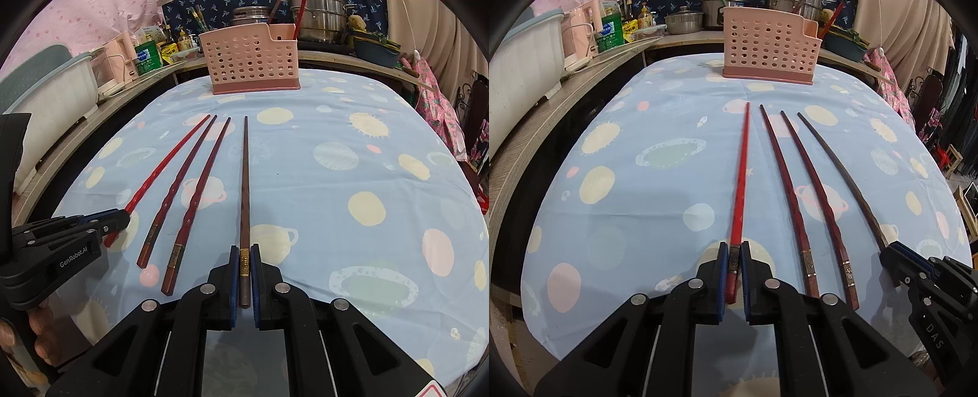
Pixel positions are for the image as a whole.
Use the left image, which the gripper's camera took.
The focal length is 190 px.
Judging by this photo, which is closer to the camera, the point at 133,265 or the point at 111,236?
the point at 133,265

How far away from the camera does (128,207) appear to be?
179 mm

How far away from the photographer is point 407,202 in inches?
5.03

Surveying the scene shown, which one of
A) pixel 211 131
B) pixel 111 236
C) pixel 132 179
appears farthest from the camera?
pixel 211 131

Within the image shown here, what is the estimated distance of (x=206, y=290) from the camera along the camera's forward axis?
7.0 centimetres

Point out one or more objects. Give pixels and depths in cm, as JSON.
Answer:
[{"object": "dark brown chopstick", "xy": [244, 183], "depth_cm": 16.8}]

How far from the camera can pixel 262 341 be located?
91mm

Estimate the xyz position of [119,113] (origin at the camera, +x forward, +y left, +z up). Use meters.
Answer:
(0.377, 0.335, 0.245)

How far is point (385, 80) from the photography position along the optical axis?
0.499 m

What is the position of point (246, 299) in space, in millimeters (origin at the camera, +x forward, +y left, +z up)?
(105, 0, -57)

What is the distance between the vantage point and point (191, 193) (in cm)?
17.5

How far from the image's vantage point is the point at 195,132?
0.249 m

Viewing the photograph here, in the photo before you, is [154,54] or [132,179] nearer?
[132,179]

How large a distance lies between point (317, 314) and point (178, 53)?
3.352 feet

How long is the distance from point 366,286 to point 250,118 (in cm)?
24.4

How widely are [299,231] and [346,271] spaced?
0.148ft

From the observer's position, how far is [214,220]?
151 millimetres

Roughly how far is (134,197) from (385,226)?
249 millimetres
